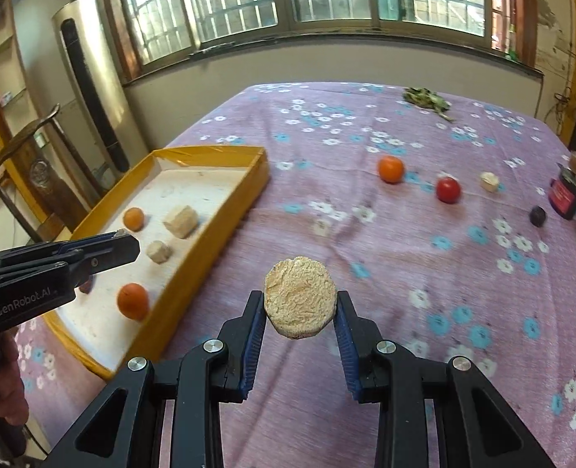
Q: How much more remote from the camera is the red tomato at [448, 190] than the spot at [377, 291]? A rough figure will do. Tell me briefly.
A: The red tomato at [448, 190] sits 4 centimeters further back.
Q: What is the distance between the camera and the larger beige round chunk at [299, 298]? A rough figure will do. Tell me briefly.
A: I'd say 11 centimeters.
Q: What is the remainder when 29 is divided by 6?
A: It is 5.
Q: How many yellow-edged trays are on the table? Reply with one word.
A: One
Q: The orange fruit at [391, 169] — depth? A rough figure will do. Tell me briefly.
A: About 28 centimeters.
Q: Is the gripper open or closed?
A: Closed on a round beige object
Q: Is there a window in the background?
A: Yes, there is.
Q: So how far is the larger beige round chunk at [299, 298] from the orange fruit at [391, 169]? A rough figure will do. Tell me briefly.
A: Around 23 centimeters, point to point.
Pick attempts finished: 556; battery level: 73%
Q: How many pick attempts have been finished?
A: 556 pick attempts have been finished.
